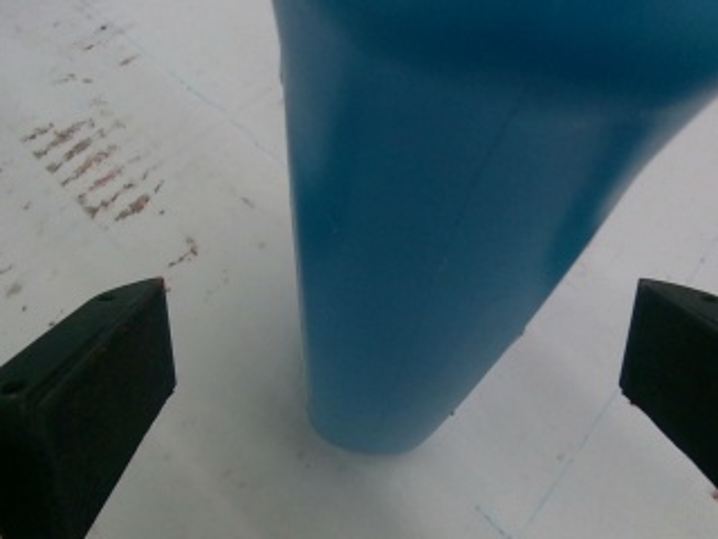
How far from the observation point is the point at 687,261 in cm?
21.5

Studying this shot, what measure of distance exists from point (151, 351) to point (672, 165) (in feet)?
0.844

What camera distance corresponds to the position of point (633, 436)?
175 millimetres

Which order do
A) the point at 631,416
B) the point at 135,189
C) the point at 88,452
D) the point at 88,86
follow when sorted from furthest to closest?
the point at 88,86, the point at 135,189, the point at 631,416, the point at 88,452

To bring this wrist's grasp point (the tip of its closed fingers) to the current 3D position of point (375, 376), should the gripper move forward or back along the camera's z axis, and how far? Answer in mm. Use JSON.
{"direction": "back", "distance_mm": 18}

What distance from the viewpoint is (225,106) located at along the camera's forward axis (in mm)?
240

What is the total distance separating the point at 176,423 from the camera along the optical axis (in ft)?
0.545

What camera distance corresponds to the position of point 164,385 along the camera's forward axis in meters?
0.091

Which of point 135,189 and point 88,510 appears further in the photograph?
point 135,189

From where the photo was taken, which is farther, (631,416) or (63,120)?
(63,120)

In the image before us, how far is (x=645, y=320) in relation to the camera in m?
0.087

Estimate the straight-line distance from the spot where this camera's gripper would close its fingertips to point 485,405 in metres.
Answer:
0.087

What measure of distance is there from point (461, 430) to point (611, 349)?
0.230 feet

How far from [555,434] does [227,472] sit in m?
0.114

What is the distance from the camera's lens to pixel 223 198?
0.213 metres

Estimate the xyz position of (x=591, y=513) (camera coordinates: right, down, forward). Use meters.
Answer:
(0.077, 0.081, 0.162)

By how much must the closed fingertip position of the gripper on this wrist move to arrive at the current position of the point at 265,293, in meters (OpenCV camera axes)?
(-0.043, 0.003, 0.080)

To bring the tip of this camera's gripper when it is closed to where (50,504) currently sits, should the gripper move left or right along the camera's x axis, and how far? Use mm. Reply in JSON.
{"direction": "left", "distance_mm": 46}

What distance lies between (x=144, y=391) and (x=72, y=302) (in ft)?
0.411

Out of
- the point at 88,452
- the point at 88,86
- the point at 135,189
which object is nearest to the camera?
the point at 88,452

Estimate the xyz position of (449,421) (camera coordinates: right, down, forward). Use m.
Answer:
(0.032, 0.054, 0.174)

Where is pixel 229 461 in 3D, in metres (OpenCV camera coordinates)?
(-0.043, 0.064, 0.162)

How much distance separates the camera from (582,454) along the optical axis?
0.171 metres

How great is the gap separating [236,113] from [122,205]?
71 millimetres

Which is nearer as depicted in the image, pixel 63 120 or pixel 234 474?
pixel 234 474

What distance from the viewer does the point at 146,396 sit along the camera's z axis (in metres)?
0.084
